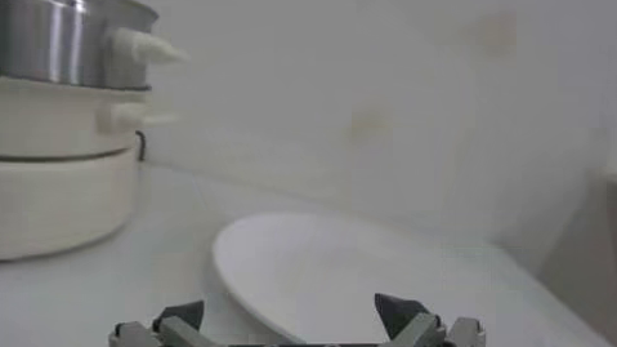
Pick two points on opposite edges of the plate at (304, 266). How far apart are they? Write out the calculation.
Real span ≈ 29.8 cm
Opposite edges: (214, 250), (542, 331)
Span in pixels = √((542 − 214)² + (331 − 250)²) = 338 px
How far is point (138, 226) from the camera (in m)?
0.479
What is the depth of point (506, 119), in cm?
67.1
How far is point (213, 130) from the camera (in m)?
0.714
